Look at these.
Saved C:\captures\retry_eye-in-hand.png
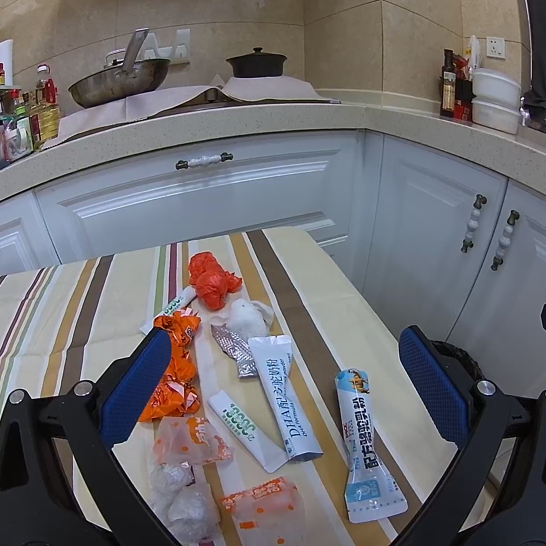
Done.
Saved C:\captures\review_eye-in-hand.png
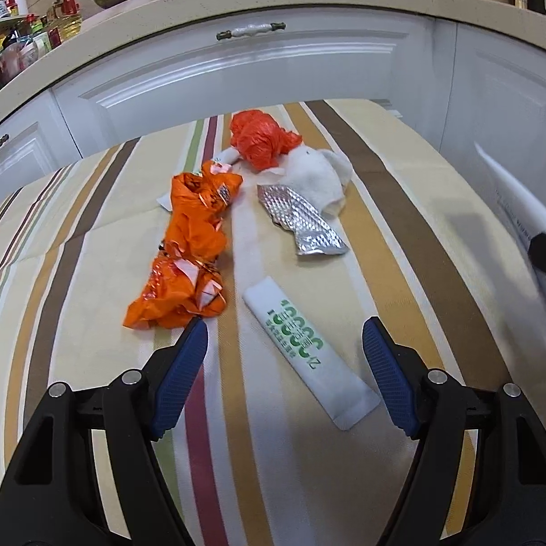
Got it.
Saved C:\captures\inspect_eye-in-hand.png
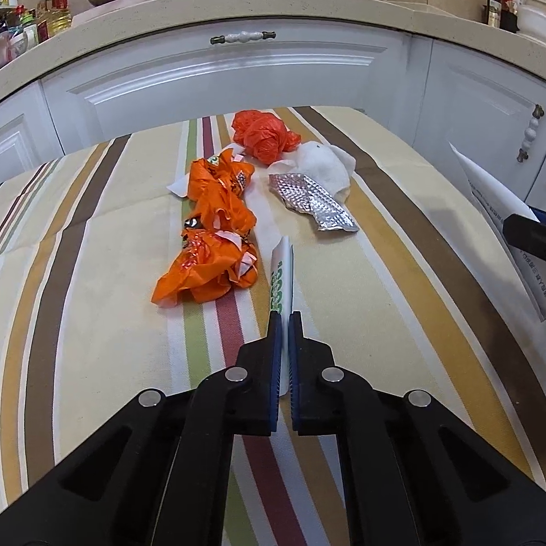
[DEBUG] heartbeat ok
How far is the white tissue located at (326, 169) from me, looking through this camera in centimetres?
20.5 cm.
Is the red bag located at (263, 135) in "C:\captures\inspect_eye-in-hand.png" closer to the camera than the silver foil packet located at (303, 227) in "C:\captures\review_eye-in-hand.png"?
No.
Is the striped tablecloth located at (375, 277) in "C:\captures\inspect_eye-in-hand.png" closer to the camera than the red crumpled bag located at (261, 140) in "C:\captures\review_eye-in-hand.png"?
Yes.
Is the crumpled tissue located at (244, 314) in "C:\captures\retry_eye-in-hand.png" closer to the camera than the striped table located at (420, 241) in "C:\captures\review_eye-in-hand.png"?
No.
